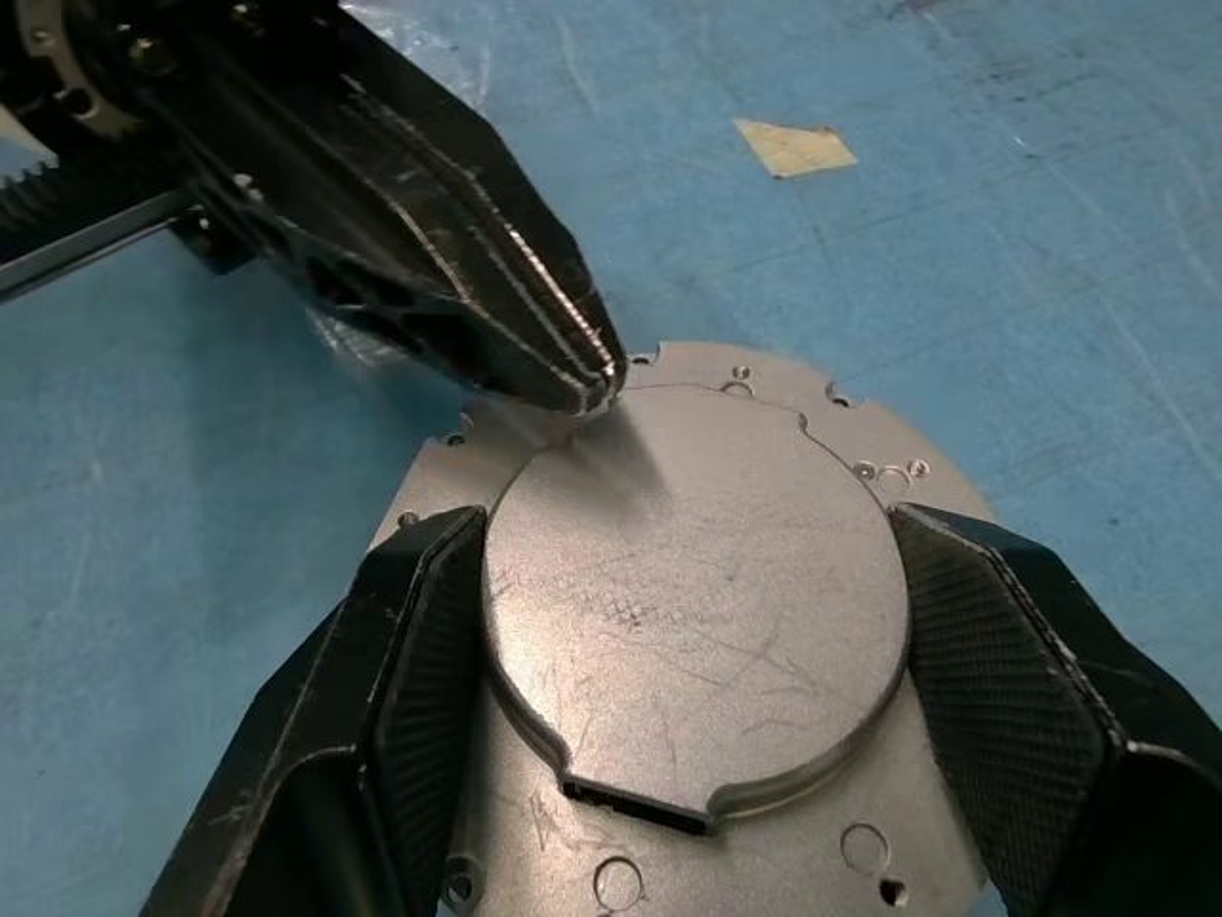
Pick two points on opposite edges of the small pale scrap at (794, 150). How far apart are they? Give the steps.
Physical size ≈ 2.7 cm
Endpoints: (752, 147), (853, 156)
Apparent size = √((853 - 752)² + (156 - 147)²) = 101 px
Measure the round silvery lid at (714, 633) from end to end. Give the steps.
Physical size ≈ 5.3 cm
Endpoints: (574, 432), (816, 778)
Apparent size = √((816 - 574)² + (778 - 432)²) = 422 px
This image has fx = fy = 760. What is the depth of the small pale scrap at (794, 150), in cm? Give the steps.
Depth = focal length · physical size / apparent size = 760 · 2.7 / 101 = 20.3 cm
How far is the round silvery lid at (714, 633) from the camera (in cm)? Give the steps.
Depth = focal length · physical size / apparent size = 760 · 5.3 / 422 = 9.5 cm
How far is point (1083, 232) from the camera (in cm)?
18.7
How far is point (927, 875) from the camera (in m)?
0.078
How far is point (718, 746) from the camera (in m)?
0.079
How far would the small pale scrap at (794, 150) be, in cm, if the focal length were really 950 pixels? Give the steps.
Depth = focal length · physical size / apparent size = 950 · 2.7 / 101 = 25.4 cm
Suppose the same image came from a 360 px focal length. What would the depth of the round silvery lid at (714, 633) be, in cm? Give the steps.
Depth = focal length · physical size / apparent size = 360 · 5.3 / 422 = 4.5 cm
